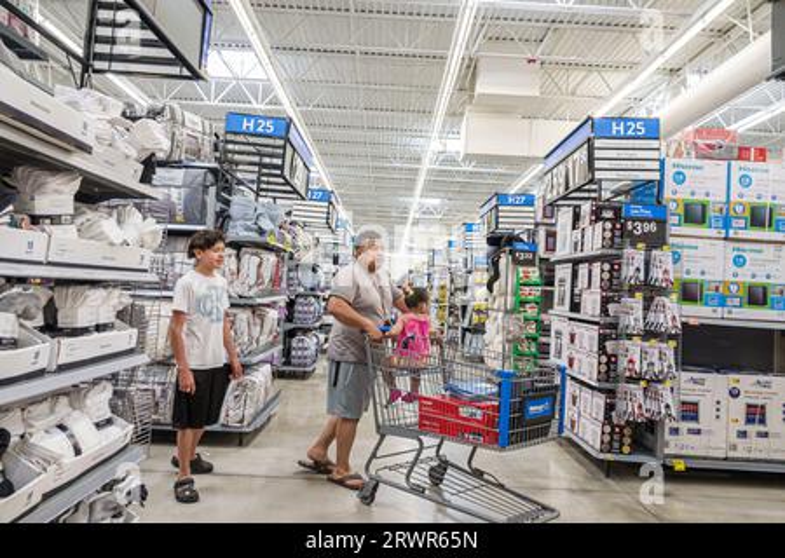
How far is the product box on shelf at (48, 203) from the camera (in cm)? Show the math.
Edge pixels: (14, 205), (74, 204)
Real size ≈ 22.1 cm
Size in the image = √((74 − 14)² + (205 − 204)²) = 60 px
Focal length ≈ 530 px
Distance from the camera = focal length × real size ÷ size in the image = 530 × 22.1 ÷ 60 = 195.2 cm
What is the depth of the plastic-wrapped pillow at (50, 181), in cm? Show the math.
Edge pixels: (11, 176), (80, 186)
Real size ≈ 25.9 cm
Size in the image = √((80 − 11)² + (186 − 176)²) = 70 px
Distance from the camera = focal length × real size ÷ size in the image = 530 × 25.9 ÷ 70 = 196.1 cm
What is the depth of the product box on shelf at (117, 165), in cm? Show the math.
Edge pixels: (94, 148), (141, 175)
Real size ≈ 23.4 cm
Size in the image = √((141 − 94)² + (175 − 148)²) = 54 px
Distance from the camera = focal length × real size ÷ size in the image = 530 × 23.4 ÷ 54 = 229.7 cm
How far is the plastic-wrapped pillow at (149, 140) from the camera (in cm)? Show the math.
Edge pixels: (128, 140), (170, 140)
Real size ≈ 19.9 cm
Size in the image = 170 − 128 = 42 px
Distance from the camera = focal length × real size ÷ size in the image = 530 × 19.9 ÷ 42 = 251.1 cm
